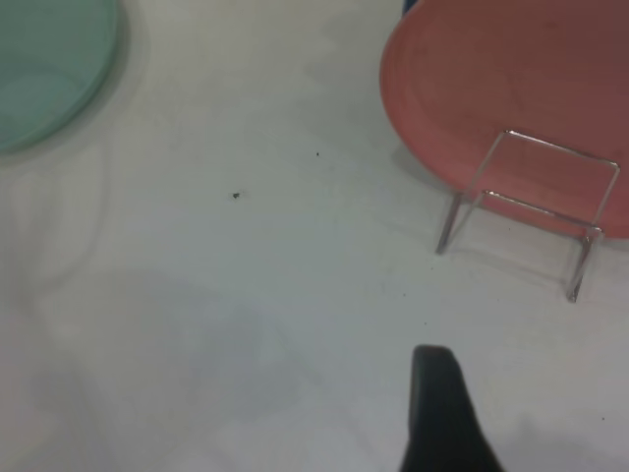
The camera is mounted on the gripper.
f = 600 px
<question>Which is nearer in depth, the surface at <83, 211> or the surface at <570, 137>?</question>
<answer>surface at <570, 137></answer>
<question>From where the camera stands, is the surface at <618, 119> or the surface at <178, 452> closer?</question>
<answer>surface at <618, 119></answer>
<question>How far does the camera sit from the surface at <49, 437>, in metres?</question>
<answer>0.387</answer>
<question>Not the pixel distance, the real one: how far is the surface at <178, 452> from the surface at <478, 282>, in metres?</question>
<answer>0.216</answer>
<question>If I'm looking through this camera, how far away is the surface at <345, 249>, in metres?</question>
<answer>0.403</answer>
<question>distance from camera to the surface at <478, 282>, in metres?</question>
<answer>0.384</answer>
